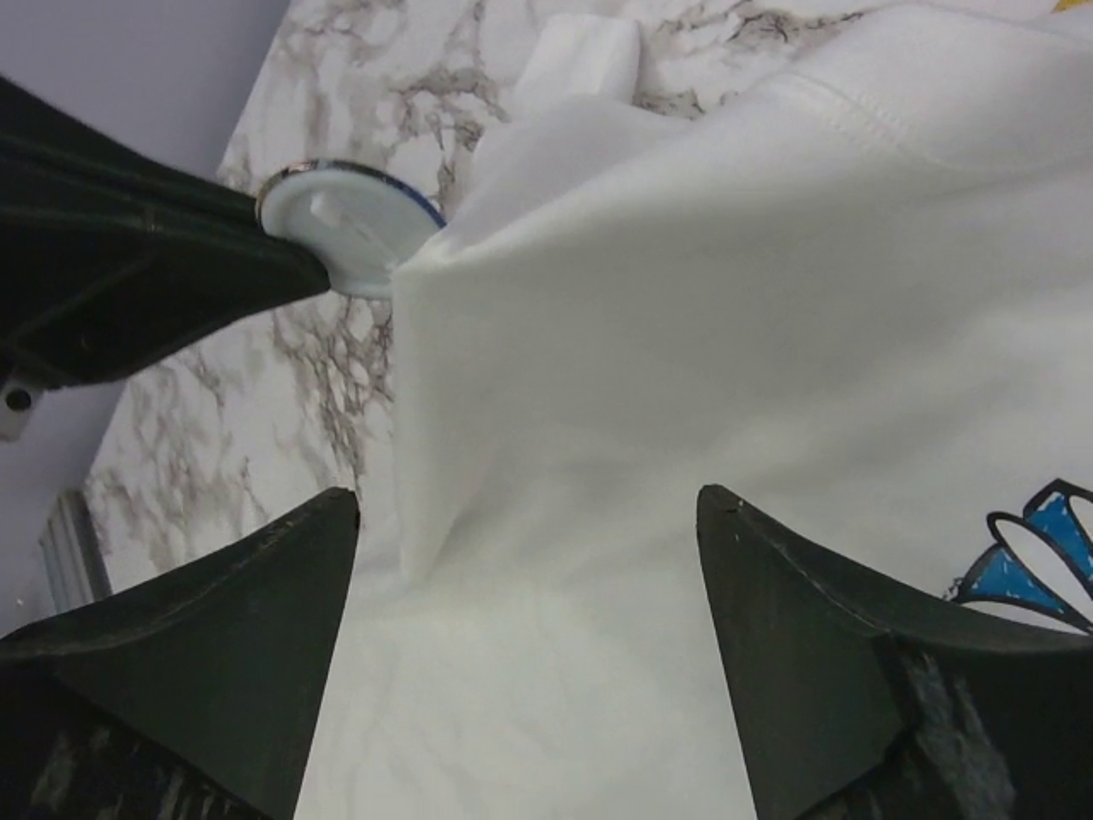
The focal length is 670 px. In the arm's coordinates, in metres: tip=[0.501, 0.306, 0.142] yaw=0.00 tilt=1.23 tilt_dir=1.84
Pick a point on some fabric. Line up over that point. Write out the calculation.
Fabric: pixel (810, 299)
Spot straight below the gripper: (734, 536)
Gap right in the picture ≈ 0.037 m
Gap up in the picture ≈ 0.080 m
Picture right, in the arm's axes = (cos(yaw), sin(yaw)) = (cos(0.00), sin(0.00)) = (1.000, 0.000)
Picture up, in the arm's axes = (-sin(yaw), cos(yaw)) = (0.000, 1.000)
Move = gap right · picture right + gap up · picture up = 0.037 · (1.000, 0.000) + 0.080 · (0.000, 1.000) = (0.037, 0.080) m
Goal = tip + move = (0.501, 0.306) + (0.037, 0.080) = (0.538, 0.386) m
Length of the move = √(0.037² + 0.080²) = 0.088 m
Lined up already (within 0.02 m)? 0.088 ≥ 0.02, so no
